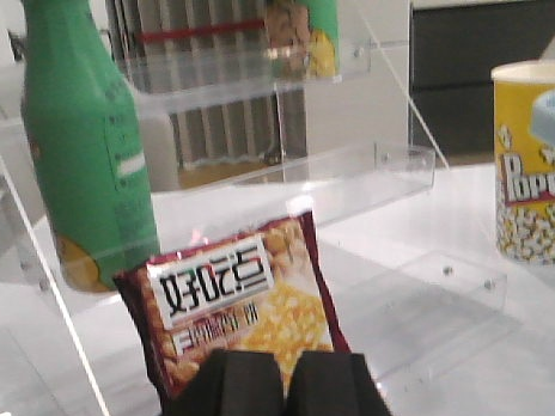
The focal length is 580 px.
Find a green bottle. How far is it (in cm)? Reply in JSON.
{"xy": [84, 144], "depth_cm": 33.8}
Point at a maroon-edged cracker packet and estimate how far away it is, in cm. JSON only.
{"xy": [239, 304], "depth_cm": 36.8}
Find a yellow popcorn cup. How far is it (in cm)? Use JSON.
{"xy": [538, 157], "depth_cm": 54.4}
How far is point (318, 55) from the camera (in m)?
0.51
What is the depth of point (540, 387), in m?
0.41
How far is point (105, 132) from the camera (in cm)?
34.0
